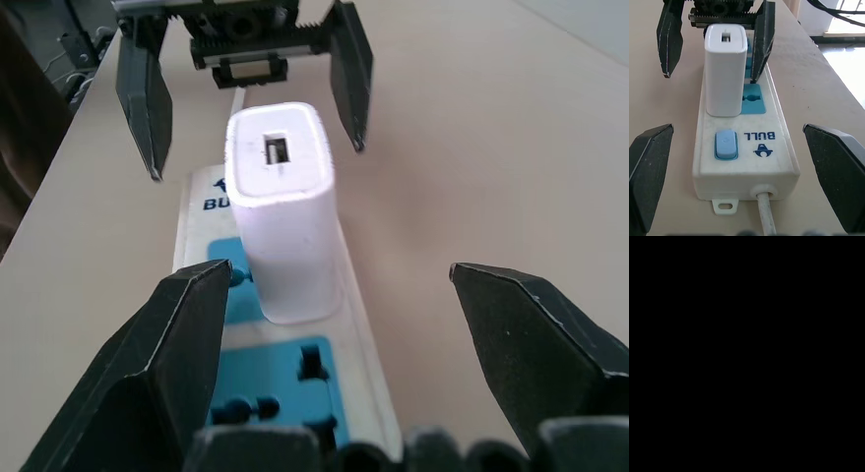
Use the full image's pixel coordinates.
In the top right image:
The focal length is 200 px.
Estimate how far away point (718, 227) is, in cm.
11.5
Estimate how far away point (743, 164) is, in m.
0.106
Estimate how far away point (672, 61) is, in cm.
16.5
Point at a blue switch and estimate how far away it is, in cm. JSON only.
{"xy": [725, 144], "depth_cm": 11.0}
